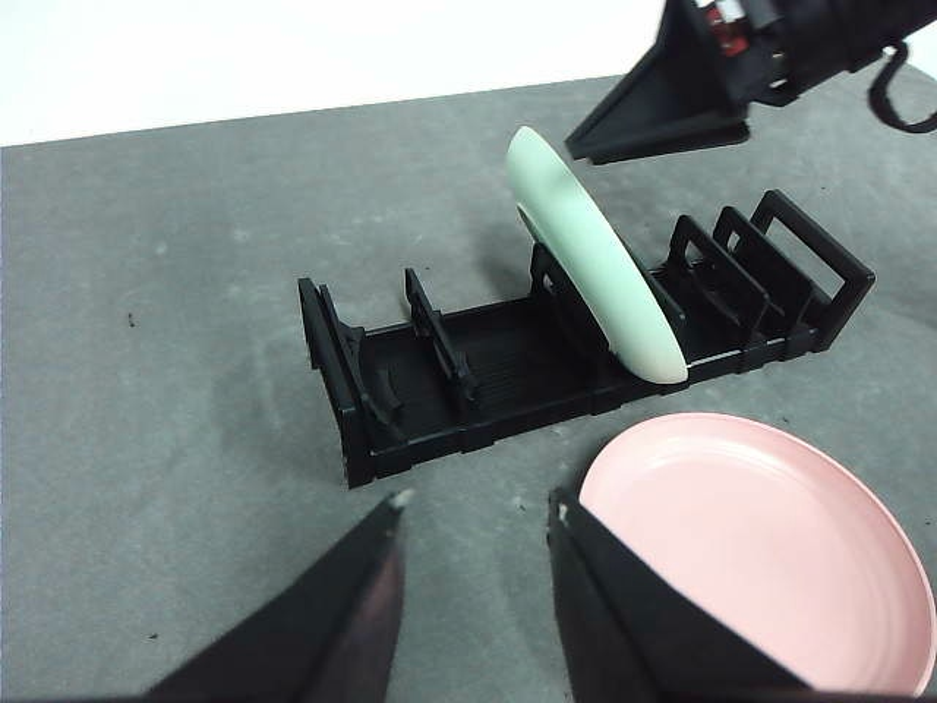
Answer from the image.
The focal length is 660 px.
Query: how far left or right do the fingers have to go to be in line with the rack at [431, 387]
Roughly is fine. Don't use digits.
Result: Left by four centimetres
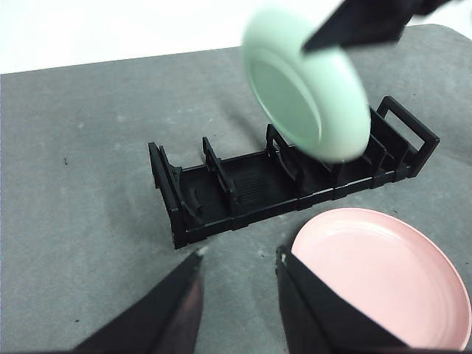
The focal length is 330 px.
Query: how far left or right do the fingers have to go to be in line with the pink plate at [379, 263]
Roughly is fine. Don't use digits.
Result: Right by seventeen centimetres
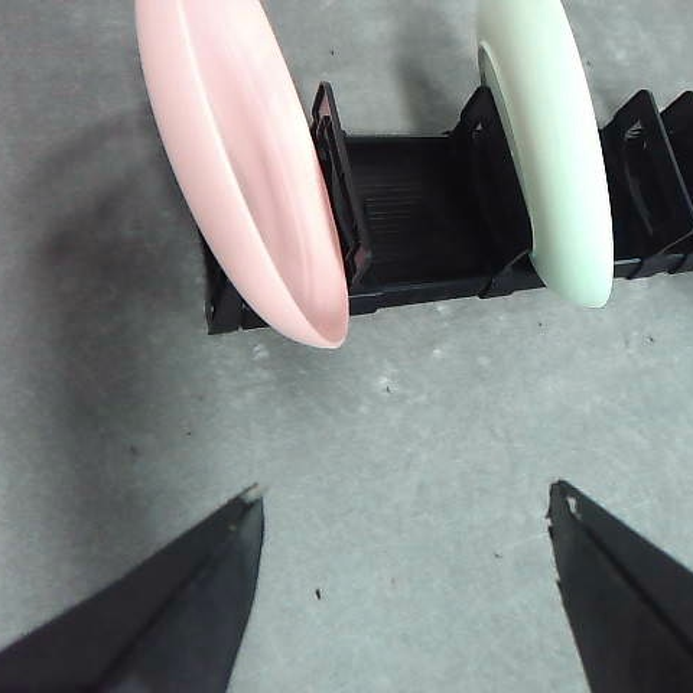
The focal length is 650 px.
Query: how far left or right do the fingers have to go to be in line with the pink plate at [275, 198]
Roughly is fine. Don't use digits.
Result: Left by seven centimetres
